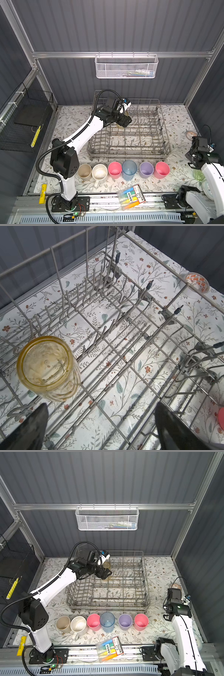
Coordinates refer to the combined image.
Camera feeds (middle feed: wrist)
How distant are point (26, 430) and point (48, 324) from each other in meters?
0.320

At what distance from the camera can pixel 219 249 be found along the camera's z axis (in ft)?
1.518

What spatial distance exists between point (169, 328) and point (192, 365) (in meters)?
0.129

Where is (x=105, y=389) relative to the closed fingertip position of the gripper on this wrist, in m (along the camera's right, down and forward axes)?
(-0.005, 0.051, 0.173)

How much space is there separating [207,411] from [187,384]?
0.071 meters

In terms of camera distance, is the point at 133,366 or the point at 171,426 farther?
the point at 133,366

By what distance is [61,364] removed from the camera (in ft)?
0.461

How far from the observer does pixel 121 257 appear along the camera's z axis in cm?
49.0

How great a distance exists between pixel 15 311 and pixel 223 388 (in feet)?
2.008

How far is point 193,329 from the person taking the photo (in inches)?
16.60

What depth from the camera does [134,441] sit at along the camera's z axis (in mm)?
280

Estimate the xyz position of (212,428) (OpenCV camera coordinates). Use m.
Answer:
(0.238, 0.203, 0.322)

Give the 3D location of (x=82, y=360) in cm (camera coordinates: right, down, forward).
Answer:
(-7.9, 5.6, 32.4)

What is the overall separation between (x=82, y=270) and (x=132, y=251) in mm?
226

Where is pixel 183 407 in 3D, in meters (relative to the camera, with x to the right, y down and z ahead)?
(0.176, 0.160, 0.328)

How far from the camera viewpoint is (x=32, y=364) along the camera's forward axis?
0.131 m

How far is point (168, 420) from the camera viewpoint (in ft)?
0.259

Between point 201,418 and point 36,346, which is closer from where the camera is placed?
point 36,346

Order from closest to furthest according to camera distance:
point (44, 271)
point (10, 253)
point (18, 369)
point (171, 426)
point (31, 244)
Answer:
point (171, 426)
point (18, 369)
point (10, 253)
point (31, 244)
point (44, 271)

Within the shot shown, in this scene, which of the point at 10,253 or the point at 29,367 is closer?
the point at 29,367

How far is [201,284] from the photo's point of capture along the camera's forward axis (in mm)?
491

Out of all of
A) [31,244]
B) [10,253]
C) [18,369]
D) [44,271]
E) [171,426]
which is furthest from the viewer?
[44,271]

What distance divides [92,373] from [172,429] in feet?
0.850

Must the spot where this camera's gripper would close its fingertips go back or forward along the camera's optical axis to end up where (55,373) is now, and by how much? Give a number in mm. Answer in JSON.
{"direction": "forward", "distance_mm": 43}

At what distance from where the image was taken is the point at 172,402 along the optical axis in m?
0.305

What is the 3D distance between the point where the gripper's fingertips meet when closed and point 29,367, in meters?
0.091

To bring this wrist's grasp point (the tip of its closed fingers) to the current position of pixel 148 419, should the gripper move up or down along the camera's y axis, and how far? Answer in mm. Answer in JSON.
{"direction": "down", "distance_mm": 125}
